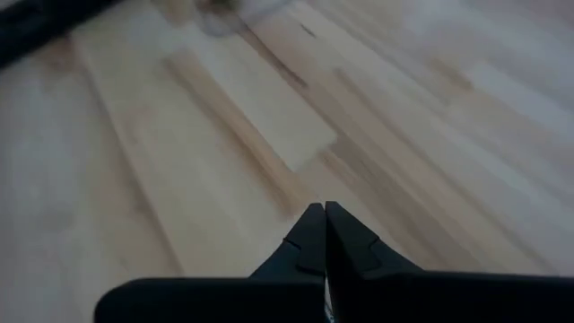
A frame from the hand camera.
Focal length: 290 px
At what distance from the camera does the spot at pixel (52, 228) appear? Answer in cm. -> The camera is 21.2 cm from the spot at pixel (52, 228).
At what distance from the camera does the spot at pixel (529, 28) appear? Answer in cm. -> The camera is 21.5 cm from the spot at pixel (529, 28).
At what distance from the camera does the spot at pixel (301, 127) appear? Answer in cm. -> The camera is 21.2 cm from the spot at pixel (301, 127).
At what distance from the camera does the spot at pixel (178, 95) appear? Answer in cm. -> The camera is 24.8 cm from the spot at pixel (178, 95).
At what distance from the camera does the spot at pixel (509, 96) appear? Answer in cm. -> The camera is 19.4 cm from the spot at pixel (509, 96).
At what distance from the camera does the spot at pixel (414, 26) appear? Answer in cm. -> The camera is 23.5 cm from the spot at pixel (414, 26).
